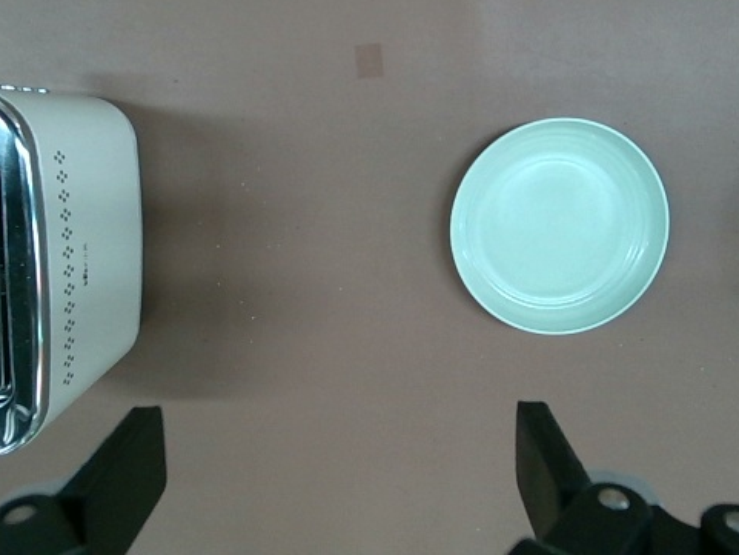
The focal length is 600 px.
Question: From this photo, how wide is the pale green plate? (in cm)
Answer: 20 cm

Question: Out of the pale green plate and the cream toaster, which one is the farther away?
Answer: the pale green plate

